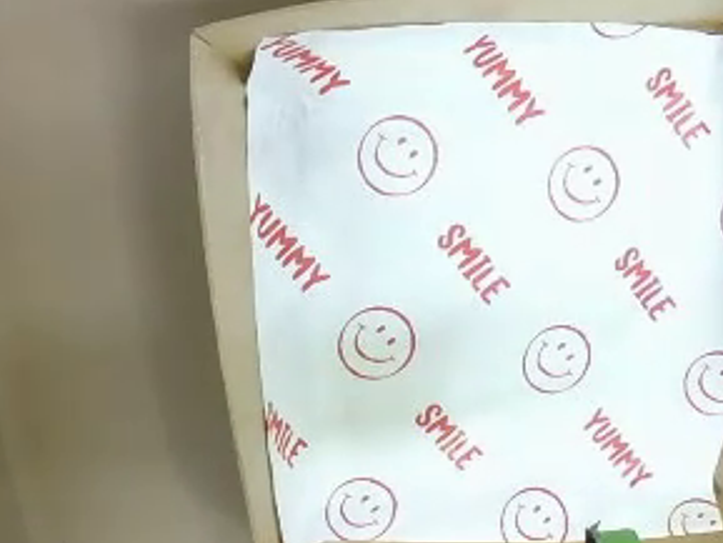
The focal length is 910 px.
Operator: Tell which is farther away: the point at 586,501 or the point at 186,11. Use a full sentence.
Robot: Of the pair the point at 586,501 and the point at 186,11, the one farther out is the point at 586,501.
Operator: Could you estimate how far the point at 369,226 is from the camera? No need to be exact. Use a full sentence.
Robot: The point at 369,226 appears at a camera distance of 205 millimeters.
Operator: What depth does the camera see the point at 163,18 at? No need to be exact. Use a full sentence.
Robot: The distance from the camera to the point at 163,18 is 186 millimeters.
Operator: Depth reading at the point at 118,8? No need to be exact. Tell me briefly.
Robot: The depth of the point at 118,8 is 184 millimeters.
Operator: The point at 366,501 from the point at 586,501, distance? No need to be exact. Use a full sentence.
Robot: The Euclidean distance from the point at 366,501 to the point at 586,501 measures 60 millimeters.
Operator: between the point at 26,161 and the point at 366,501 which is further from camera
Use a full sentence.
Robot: When the point at 26,161 and the point at 366,501 are compared by camera distance, the farther is the point at 366,501.
